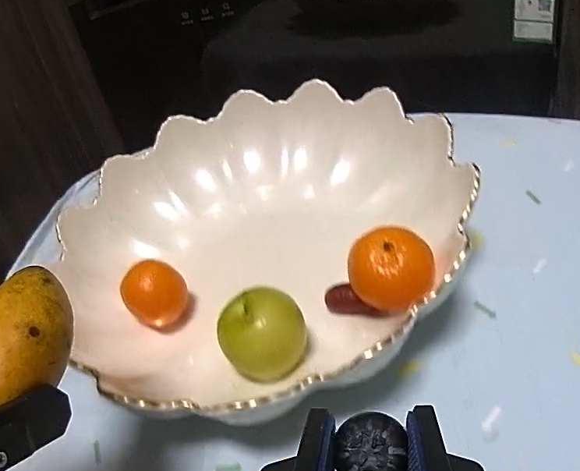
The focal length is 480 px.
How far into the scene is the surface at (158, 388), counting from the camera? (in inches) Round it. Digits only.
10

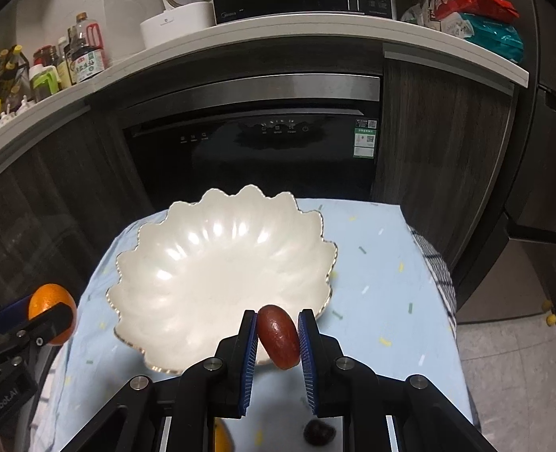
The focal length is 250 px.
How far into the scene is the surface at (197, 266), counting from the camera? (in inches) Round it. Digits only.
14

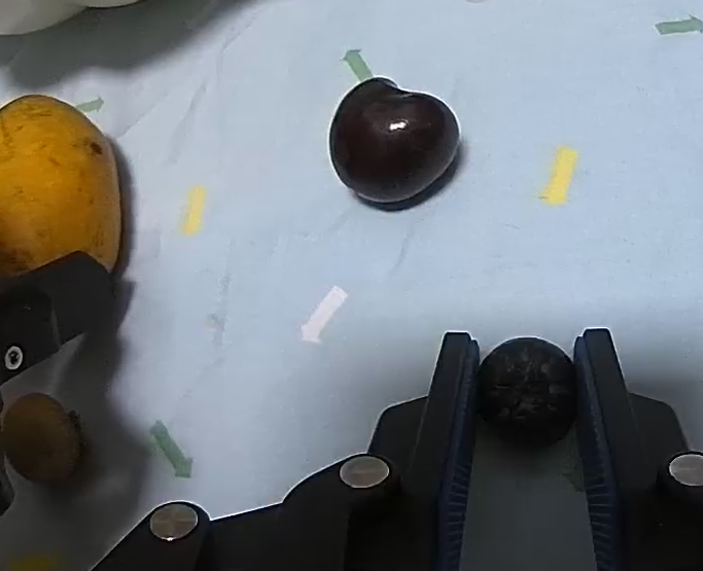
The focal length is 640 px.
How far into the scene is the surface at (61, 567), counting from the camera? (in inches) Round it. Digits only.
6

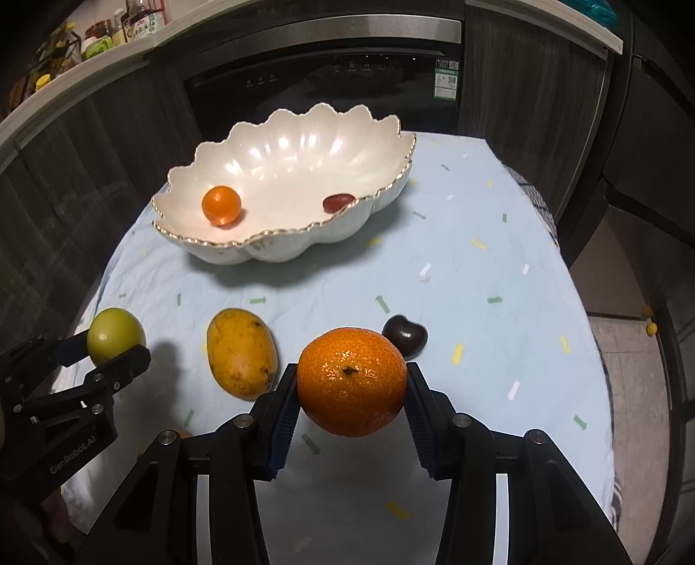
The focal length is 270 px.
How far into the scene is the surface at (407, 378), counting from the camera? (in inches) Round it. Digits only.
4

